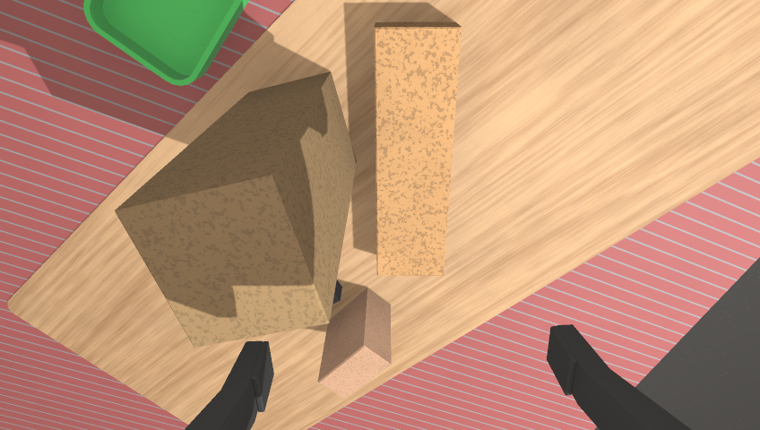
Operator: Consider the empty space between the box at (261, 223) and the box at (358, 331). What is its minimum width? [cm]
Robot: approximately 9.5 centimetres
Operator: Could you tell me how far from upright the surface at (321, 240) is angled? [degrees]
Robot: approximately 0 deg
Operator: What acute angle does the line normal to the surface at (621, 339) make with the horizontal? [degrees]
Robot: approximately 90 deg
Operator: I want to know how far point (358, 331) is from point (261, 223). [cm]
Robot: approximately 17.6 centimetres
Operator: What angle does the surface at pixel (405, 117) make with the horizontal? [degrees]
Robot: approximately 0 deg
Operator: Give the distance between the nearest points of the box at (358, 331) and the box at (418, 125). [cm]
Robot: approximately 2.8 centimetres
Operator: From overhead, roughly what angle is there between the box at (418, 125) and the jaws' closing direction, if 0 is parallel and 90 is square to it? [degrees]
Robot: approximately 88 deg
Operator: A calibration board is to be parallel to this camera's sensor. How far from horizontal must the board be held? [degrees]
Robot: approximately 28 deg
